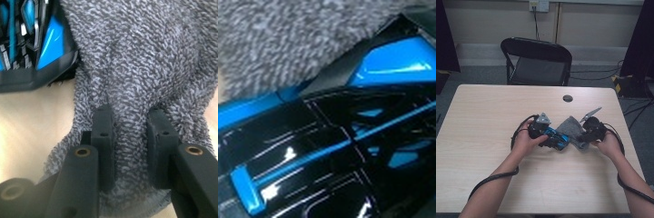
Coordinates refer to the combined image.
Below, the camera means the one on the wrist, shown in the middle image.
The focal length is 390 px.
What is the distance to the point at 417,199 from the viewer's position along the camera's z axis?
0.101 metres

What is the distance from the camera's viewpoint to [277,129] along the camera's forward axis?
0.100 metres

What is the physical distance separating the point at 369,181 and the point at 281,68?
0.144 ft

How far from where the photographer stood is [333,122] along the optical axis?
103mm

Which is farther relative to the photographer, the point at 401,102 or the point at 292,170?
the point at 401,102

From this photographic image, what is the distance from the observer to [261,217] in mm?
87

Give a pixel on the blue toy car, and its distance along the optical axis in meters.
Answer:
(279, 186), 0.090 meters

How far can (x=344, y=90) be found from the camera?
11.4cm

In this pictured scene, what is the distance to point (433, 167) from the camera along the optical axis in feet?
0.344

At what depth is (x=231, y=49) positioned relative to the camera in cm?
12.4

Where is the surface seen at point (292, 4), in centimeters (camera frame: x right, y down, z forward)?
(-1.2, -3.4, 12.7)

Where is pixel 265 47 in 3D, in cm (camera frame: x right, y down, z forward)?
(-2.0, -2.0, 12.2)

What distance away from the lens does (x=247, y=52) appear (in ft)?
0.400

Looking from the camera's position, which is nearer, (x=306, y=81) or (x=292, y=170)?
(x=292, y=170)

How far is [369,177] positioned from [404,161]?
0.039ft

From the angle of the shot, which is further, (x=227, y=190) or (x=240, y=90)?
(x=240, y=90)

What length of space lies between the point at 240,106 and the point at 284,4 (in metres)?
0.039
